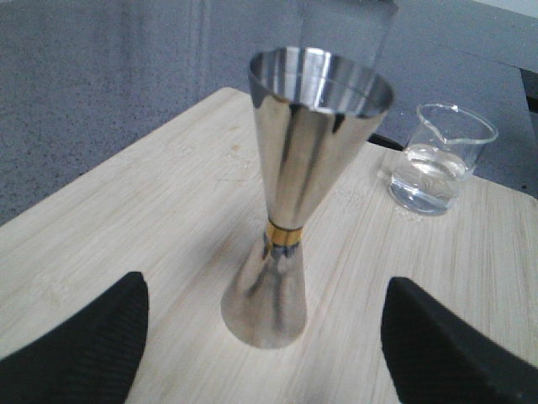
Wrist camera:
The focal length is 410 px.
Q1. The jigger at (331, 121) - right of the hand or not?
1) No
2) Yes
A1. 2) Yes

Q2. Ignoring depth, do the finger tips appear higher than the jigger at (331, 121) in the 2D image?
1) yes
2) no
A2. 2) no

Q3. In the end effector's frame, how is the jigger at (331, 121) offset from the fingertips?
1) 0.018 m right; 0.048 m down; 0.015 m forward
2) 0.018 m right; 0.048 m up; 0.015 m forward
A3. 2) 0.018 m right; 0.048 m up; 0.015 m forward

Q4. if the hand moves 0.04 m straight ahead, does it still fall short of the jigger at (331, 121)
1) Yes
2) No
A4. 2) No

